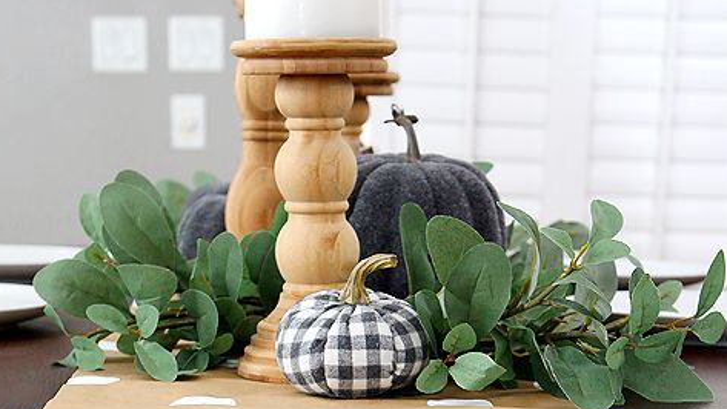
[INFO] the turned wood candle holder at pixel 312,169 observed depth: 5.6 feet
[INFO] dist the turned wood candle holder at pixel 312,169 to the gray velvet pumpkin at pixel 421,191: 0.7 feet
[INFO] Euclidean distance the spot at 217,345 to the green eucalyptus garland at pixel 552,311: 0.9 feet
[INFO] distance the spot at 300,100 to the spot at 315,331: 0.6 feet
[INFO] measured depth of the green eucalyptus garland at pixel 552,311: 5.5 feet
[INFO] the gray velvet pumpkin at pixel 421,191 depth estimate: 6.2 feet
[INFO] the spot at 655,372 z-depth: 5.5 feet
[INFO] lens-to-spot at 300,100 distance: 5.6 feet
